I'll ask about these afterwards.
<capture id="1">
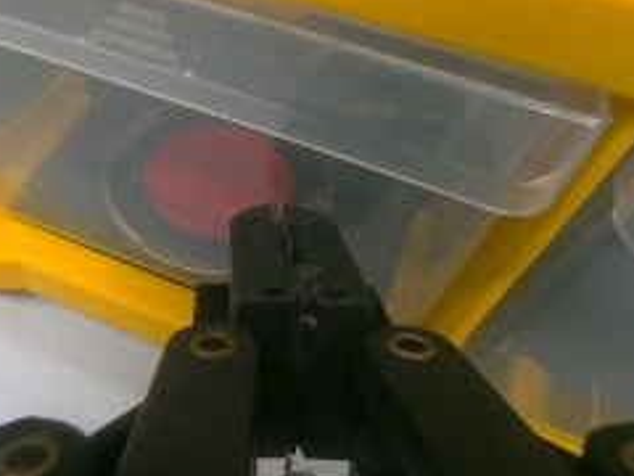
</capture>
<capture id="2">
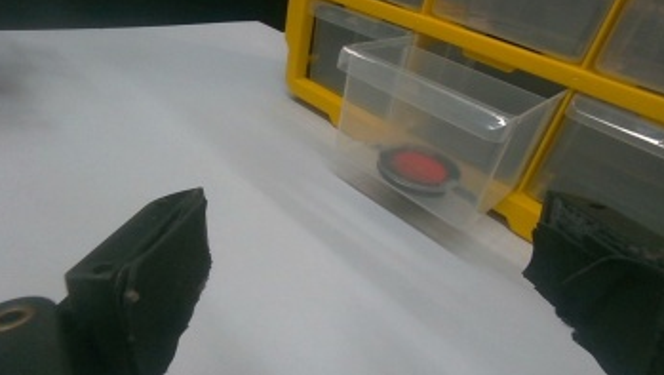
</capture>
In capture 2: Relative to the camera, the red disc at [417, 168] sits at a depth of 0.265 m.
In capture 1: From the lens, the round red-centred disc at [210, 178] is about 0.103 m away.
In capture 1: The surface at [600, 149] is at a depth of 0.077 m.
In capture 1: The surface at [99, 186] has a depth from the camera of 0.117 m.
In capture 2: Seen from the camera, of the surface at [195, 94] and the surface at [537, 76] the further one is the surface at [195, 94].
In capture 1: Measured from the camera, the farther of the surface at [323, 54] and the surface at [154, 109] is the surface at [154, 109].
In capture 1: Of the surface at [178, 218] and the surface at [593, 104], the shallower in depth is the surface at [593, 104].
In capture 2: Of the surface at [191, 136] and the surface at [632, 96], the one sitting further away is the surface at [191, 136].
